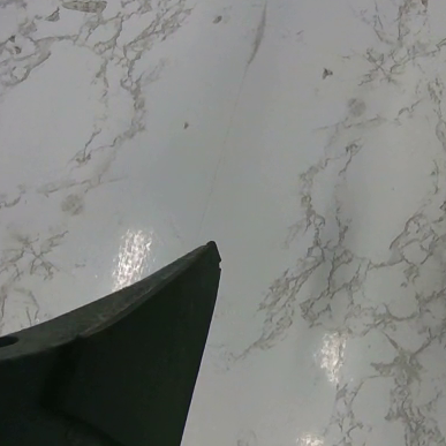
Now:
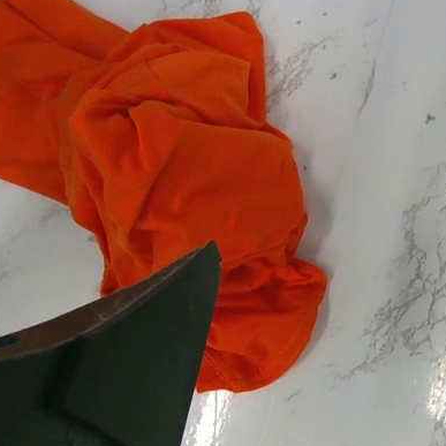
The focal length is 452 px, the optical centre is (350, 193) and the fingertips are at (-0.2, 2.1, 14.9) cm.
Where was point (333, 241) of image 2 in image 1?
[221, 209]
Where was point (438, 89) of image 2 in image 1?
[336, 41]
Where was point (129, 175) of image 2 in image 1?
out of view
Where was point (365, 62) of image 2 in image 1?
[255, 6]
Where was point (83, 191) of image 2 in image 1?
out of view
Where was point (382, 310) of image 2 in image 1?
[278, 282]
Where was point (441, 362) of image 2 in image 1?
[342, 331]
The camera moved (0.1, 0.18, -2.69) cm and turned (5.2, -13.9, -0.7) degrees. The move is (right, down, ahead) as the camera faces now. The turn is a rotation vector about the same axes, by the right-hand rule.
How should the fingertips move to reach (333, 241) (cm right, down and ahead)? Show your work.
Same point in image 1: (221, 209)
Lens distortion: small
Without the rotation = (221, 209) rotated by (-5.2, 13.9, 0.7) degrees = (333, 248)
Shift in y = 248 - 241 = 7 px, too small to triangulate
Depth ~ 32.9 cm
Right of the camera = (x - centre x) * depth / focal length = (333 - 350) * 32.9 / 452 = -1.2 cm
Down from the camera = (y - centre y) * depth / focal length = (241 - 193) * 32.9 / 452 = 3.5 cm
From the fingertips = (right, down, depth) - fingertips = (-1.2, 3.5, 32.9) - (-0.2, 2.1, 14.9) = (-1.0, 1.4, 18.0) cm
If I closed now, would that point be between the fingertips? no
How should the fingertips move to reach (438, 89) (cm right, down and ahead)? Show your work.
Same point in image 1: (336, 41)
Lens distortion: small, but the parallax is too slight for a reliable depth
Depth ~ 35.3 cm
Right of the camera = (x - centre x) * depth / focal length = (438 - 350) * 35.3 / 452 = 6.9 cm
Down from the camera = (y - centre y) * depth / focal length = (89 - 193) * 35.3 / 452 = -8.1 cm
From the fingertips = (right, down, depth) - fingertips = (6.9, -8.1, 35.3) - (-0.2, 2.1, 14.9) = (7.1, -10.2, 20.4) cm
If I closed now, would that point be between the fingertips? no
